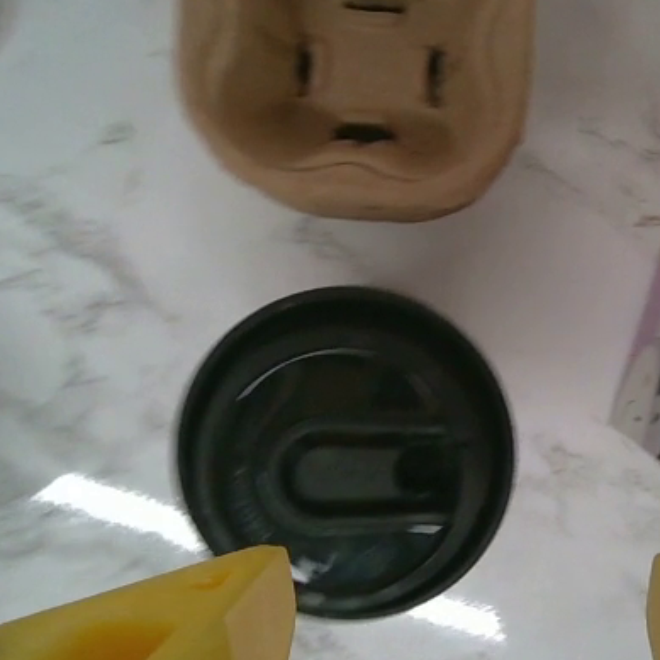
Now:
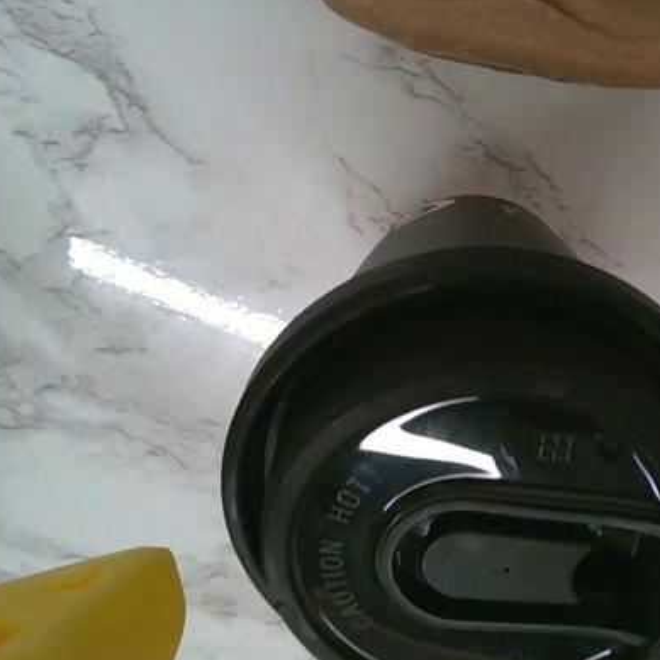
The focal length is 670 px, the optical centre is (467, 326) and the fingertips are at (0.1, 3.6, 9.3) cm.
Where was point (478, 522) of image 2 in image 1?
[327, 438]
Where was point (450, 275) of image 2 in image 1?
[301, 298]
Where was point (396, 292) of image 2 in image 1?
[272, 310]
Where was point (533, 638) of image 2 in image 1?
[380, 533]
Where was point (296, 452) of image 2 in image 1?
[210, 409]
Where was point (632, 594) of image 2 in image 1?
[437, 489]
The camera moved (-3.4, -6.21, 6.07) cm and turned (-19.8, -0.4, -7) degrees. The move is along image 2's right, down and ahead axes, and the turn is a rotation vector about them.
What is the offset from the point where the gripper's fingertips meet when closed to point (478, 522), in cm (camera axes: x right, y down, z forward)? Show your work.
Same point in image 1: (327, 438)
Lens distortion: small
With the camera's turn undone = (327, 438) rotated by (19.8, 0.4, 7) degrees = (333, 187)
Parallax in y = 187 − 522 = -335 px
Pixels from centre = 187 − 326 = -139 px
Depth = (focal length × move down − pixels from centre × move ahead) / parallax = (670 × (-6.21) − (-139) × 6.07) / (-335) = (-4160.7 − (-843.73)) / (-335) = -3316.97 / (-335) = 9.9 cm
Right of the camera = (x − centre x) × depth / focal length = (478 − 467) × 9.9 / 670 = 0.2 cm
Down from the camera = (y − centre y) × depth / focal length = (522 − 326) × 9.9 / 670 = 2.9 cm
Offset = (right, down, depth) − fingertips = (0.2, 2.9, 9.9) − (0.1, 3.6, 9.3) = (0.1, -0.7, 0.6) cm
Between the fingers? maybe
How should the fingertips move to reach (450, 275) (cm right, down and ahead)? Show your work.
Same point in image 1: (301, 298)
Lens distortion: small
With the camera's turn undone = (301, 298) rotated by (19.8, 0.4, 7) degrees = (312, 31)
Parallax in y = 31 − 275 = -244 px
Pixels from centre = 31 − 326 = -295 px
Depth = (focal length × move down − pixels from centre × move ahead) / parallax = (670 × (-6.21) − (-295) × 6.07) / (-244) = (-4160.7 − (-1790.65)) / (-244) = -2370.05 / (-244) = 9.7 cm
Right of the camera = (x − centre x) × depth / focal length = (450 − 467) × 9.7 / 670 = -0.2 cm
Down from the camera = (y − centre y) × depth / focal length = (275 − 326) × 9.7 / 670 = -0.7 cm
Offset = (right, down, depth) − fingertips = (-0.2, -0.7, 9.7) − (0.1, 3.6, 9.3) = (-0.3, -4.3, 0.4) cm
Between the fingers? no
